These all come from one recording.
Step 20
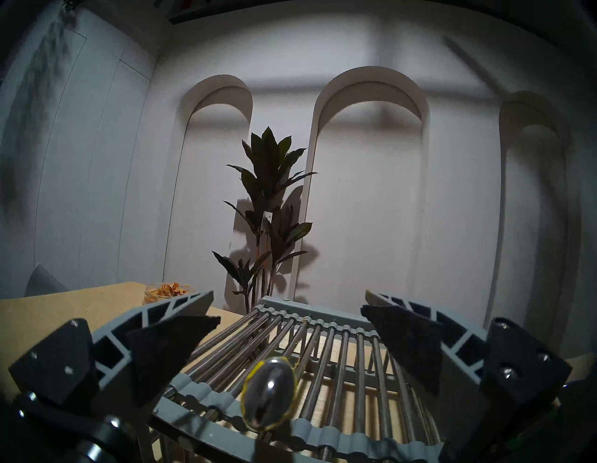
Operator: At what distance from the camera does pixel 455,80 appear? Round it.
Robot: Around 1.3 metres.
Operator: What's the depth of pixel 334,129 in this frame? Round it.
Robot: I'd say 1.7 metres.
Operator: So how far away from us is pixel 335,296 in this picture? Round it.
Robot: About 1.7 metres from the camera.
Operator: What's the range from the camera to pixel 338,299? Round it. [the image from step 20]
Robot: Maybe 1.7 metres.
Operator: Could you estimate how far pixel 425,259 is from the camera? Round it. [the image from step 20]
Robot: I'd estimate 1.4 metres.
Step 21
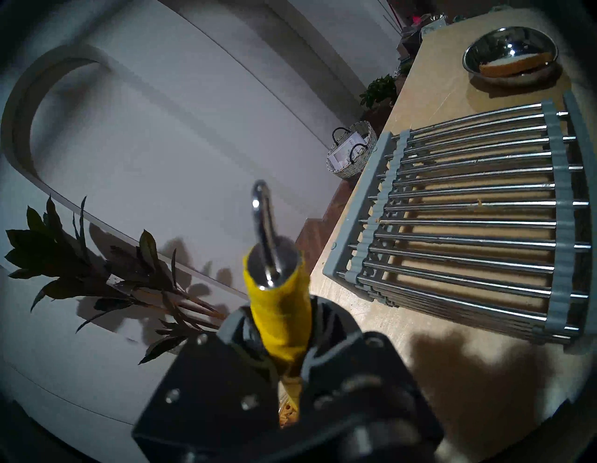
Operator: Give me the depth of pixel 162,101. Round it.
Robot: Depth: 1.2 metres.
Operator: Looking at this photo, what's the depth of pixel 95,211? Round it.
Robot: Its depth is about 1.2 metres.
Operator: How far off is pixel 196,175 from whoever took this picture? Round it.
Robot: I'd say 1.5 metres.
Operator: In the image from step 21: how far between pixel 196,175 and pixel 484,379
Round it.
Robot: I'd say 1.6 metres.
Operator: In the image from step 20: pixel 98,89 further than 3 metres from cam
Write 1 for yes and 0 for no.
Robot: 0
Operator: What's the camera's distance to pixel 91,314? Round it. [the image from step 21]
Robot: The camera is 1.0 metres from pixel 91,314.
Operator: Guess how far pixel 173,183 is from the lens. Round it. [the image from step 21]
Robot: Depth: 1.4 metres.
